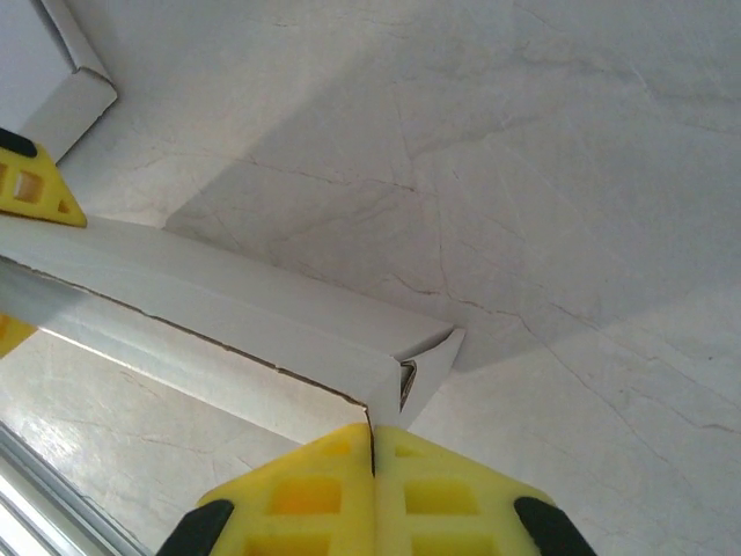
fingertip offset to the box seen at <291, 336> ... 2 centimeters to the left; 1 centimeter up; 3 centimeters forward.
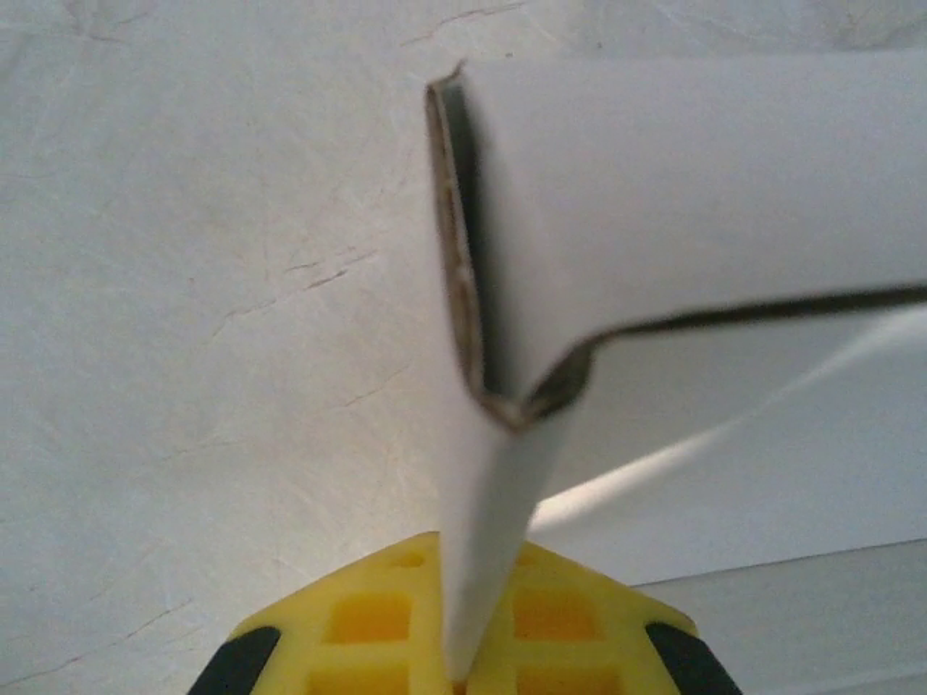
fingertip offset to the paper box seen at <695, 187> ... 5 centimeters to the right; 5 centimeters up; 5 centimeters forward.
